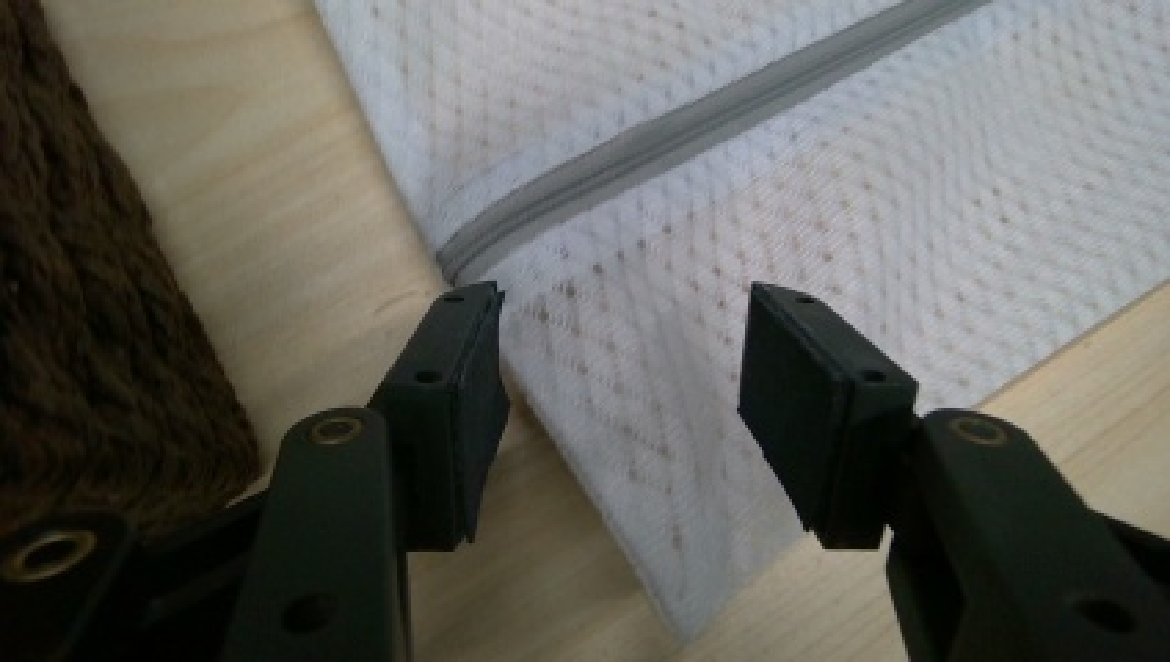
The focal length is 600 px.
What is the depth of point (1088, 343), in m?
0.134
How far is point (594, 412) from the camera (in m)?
0.117
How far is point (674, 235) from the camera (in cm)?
12.7
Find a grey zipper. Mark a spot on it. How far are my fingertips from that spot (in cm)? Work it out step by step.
Where the fingertips would meet: at (639, 365), depth ≈ 11.2 cm
Grey zipper: at (685, 131), depth ≈ 13.4 cm
Forward = object depth − fingertip depth = 13.4 − 11.2 = 2.2 cm
Right of the fingertips ≈ 1.3 cm
Down from the fingertips ≈ -5.1 cm
Total distance = √(forward² + right² + down²) = √(2.2² + 1.3² + (-5.1)²) = 5.7 cm
